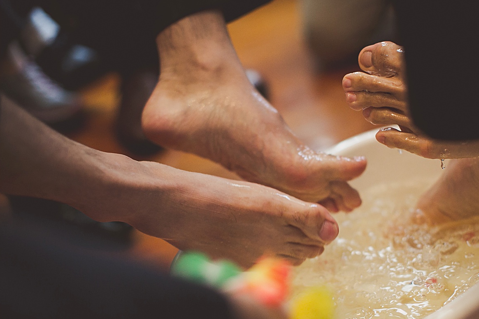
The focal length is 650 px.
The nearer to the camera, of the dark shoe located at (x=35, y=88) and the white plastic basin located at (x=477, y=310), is the white plastic basin.
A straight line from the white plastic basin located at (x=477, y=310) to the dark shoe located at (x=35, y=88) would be 910 mm long.
